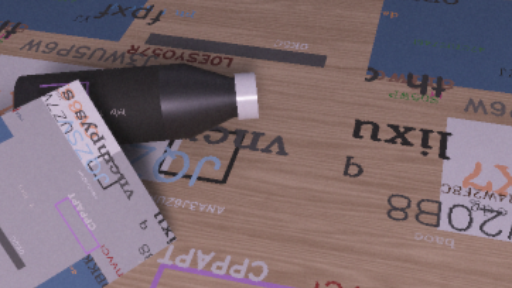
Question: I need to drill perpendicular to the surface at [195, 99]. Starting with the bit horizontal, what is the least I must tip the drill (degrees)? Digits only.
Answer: 38

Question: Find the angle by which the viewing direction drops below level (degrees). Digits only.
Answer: 44

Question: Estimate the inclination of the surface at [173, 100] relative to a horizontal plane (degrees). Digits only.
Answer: 48

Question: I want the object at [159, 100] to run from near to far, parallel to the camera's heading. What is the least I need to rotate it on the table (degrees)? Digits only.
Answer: 89

